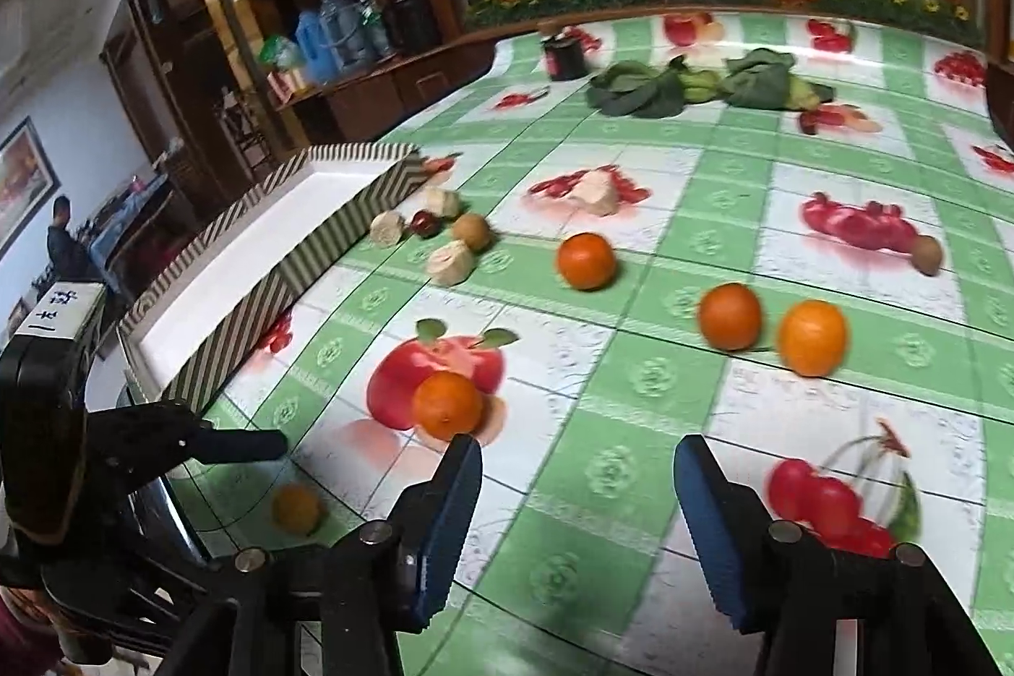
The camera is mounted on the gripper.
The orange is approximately 3 cm in width.
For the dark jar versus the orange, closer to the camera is the orange.
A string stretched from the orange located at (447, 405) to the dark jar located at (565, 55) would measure 53 cm.
